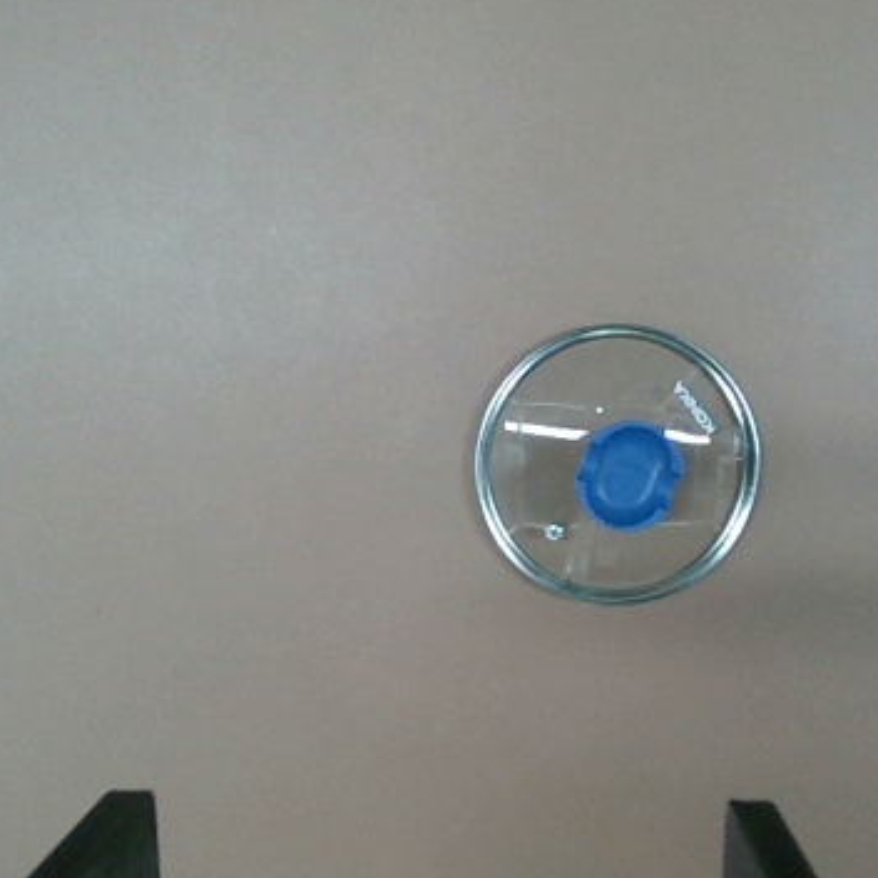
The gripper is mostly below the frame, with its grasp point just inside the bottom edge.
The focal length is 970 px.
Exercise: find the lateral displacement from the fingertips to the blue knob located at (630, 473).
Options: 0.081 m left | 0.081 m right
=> 0.081 m right
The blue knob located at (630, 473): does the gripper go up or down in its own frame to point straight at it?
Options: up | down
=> up
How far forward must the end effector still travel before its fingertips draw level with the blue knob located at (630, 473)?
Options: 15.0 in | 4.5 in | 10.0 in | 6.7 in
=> 15.0 in
